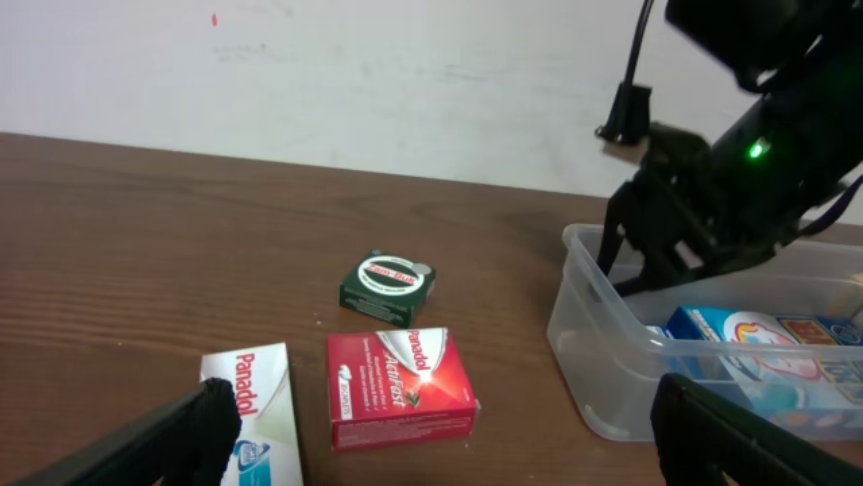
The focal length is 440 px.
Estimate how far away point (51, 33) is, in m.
0.50
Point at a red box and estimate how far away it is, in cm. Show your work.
Location: (402, 400)
Edges: (331, 393), (468, 382)
Size in the image = sqrt((468 - 331)^2 + (393 - 382)^2) = 137 px
Actual size: about 8.5 cm
Depth = focal length * actual size / size in the image = 440 * 8.5 / 137 = 27.3 cm
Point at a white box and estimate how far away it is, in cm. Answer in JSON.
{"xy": [264, 458], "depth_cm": 22.1}
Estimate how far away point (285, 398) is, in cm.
25.2
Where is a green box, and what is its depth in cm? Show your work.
Location: (384, 289)
Edges: (350, 273), (425, 300)
Size in the image = sqrt((425 - 350)^2 + (300 - 273)^2) = 80 px
Actual size: about 6.7 cm
Depth = focal length * actual size / size in the image = 440 * 6.7 / 80 = 36.9 cm
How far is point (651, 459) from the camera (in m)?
0.28
